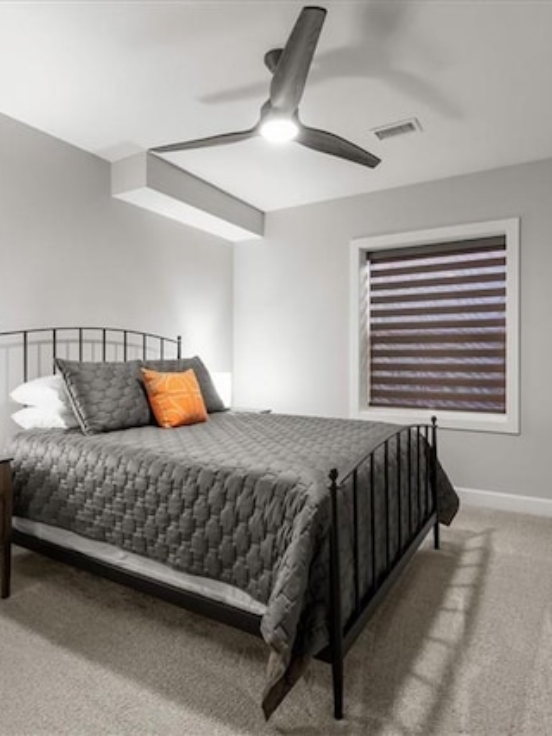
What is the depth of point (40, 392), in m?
2.909
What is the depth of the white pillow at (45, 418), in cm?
285.4
